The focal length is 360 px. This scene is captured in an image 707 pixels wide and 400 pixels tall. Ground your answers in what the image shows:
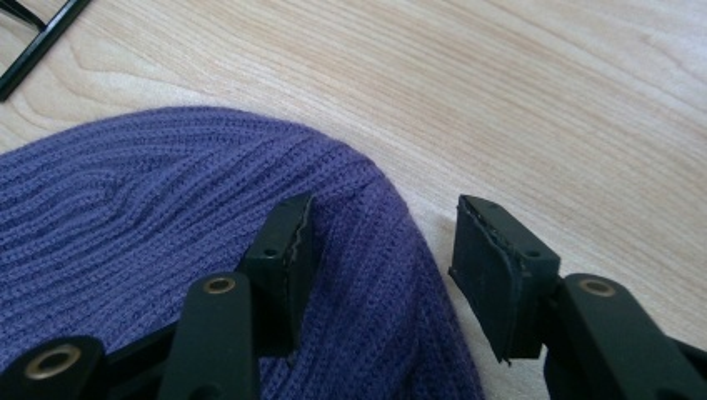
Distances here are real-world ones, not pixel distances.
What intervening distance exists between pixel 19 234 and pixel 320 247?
0.09 m

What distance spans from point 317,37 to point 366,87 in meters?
0.03

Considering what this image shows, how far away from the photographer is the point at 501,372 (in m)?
0.11

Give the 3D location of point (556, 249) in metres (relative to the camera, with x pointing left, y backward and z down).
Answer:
(-0.065, -0.116, 0.016)

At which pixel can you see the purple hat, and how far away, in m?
[150,225], 0.107 m

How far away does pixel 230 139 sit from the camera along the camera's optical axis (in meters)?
0.11

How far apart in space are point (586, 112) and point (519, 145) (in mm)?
27

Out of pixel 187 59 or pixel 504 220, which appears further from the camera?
pixel 187 59

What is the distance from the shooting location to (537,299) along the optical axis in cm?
6.8

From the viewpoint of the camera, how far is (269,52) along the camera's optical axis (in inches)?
5.56

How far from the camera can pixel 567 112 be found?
0.13 meters

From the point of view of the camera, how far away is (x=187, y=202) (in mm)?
107

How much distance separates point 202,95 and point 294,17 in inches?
1.88

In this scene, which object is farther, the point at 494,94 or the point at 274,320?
the point at 494,94

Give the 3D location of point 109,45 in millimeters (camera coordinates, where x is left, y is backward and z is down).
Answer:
(100, -148, -63)

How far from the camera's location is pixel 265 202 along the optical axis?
10.5 centimetres

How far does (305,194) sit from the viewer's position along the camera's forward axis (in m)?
0.10
